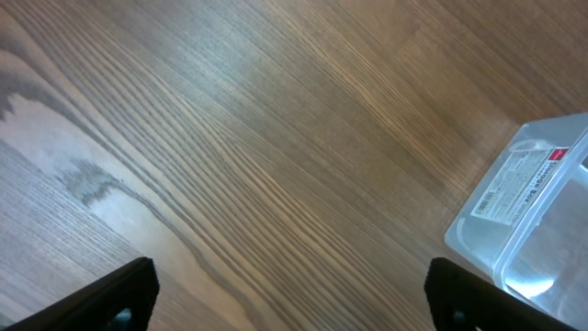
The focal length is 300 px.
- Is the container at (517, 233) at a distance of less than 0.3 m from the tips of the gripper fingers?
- Yes
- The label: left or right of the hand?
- Right
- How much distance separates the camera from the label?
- Roughly 0.267 m
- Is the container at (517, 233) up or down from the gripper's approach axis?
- Down
